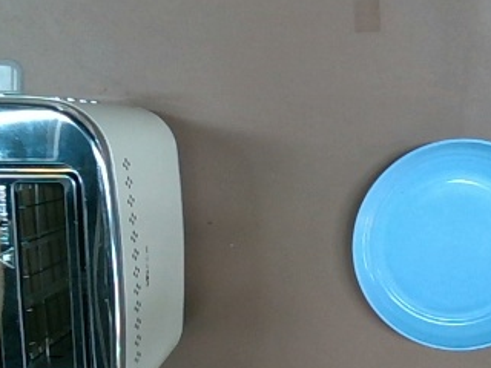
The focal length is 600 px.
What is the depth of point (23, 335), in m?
0.41
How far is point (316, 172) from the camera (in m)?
0.56
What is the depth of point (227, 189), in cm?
57.0
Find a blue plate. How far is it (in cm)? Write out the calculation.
Position in the image: (459, 244)
Opposite edges: (461, 140), (461, 350)
Span in the image = 350 − 140 = 210 px
Physical span ≈ 19.8 cm
Depth = focal length × physical span / span in the image = 600 × 19.8 / 210 = 56.6 cm
